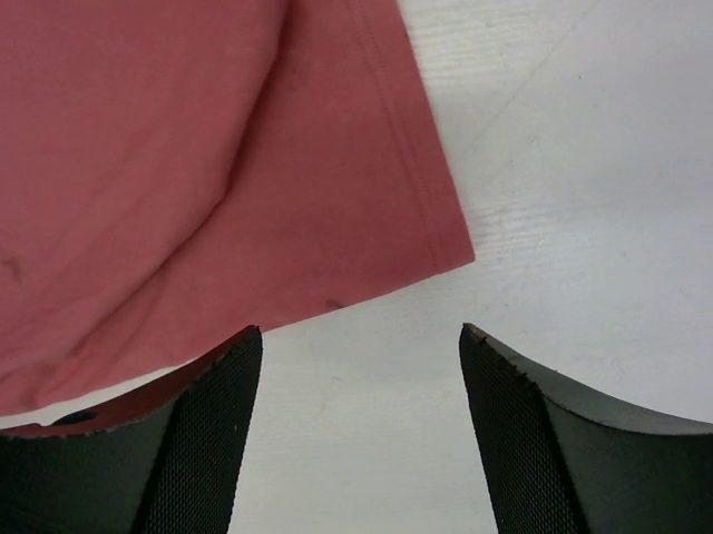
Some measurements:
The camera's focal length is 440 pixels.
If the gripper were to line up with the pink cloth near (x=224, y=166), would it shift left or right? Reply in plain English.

I'd say left.

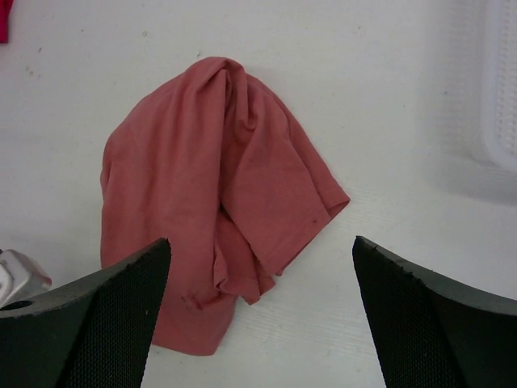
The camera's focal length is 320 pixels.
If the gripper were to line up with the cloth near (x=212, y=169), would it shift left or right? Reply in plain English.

I'd say left.

